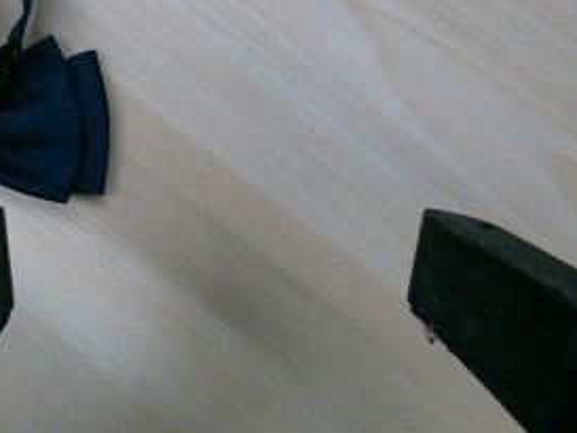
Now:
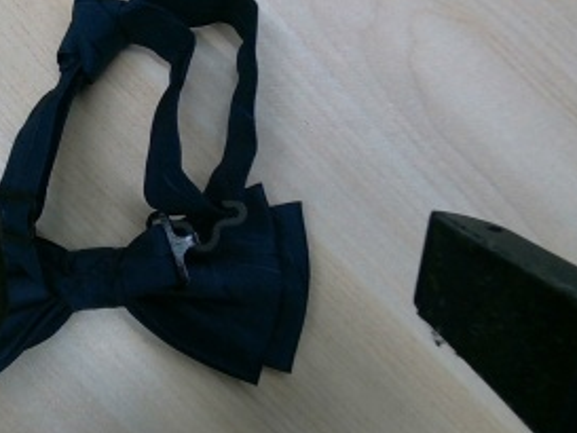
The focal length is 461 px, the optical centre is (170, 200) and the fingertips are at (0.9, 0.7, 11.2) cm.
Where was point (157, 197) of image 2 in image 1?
out of view
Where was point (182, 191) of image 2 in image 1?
out of view
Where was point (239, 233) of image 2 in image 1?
[35, 78]
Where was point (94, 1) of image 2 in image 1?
out of view
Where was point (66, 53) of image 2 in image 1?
out of view
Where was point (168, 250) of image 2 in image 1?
out of view
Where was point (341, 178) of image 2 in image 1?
[131, 28]
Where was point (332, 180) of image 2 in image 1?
[124, 31]
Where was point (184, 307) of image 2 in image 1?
out of view
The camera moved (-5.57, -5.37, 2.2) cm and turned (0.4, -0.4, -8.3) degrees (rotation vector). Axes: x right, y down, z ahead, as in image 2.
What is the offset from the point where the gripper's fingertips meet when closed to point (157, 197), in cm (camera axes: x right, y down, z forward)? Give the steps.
In image 1: out of view, so can't triangulate
Depth by eye ≈ 12.4 cm
Right of the camera = (x - centre x) × depth / focal length = (157 - 170) × 12.4 / 461 = -0.3 cm
Down from the camera = (y - centre y) × depth / focal length = (197 - 200) × 12.4 / 461 = -0.1 cm
Offset = (right, down, depth) - fingertips = (-0.3, -0.1, 12.4) - (0.9, 0.7, 11.2) = (-1.2, -0.8, 1.2) cm
Between the fingers? maybe
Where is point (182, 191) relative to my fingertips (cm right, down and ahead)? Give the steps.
In image 1: out of view, so can't triangulate
Depth by eye ≈ 12.2 cm
Right of the camera = (x - centre x) × depth / focal length = (182 - 170) × 12.2 / 461 = 0.3 cm
Down from the camera = (y - centre y) × depth / focal length = (191 - 200) × 12.2 / 461 = -0.2 cm
Offset = (right, down, depth) - fingertips = (0.3, -0.2, 12.2) - (0.9, 0.7, 11.2) = (-0.6, -0.9, 1.0) cm
Between the fingers? maybe
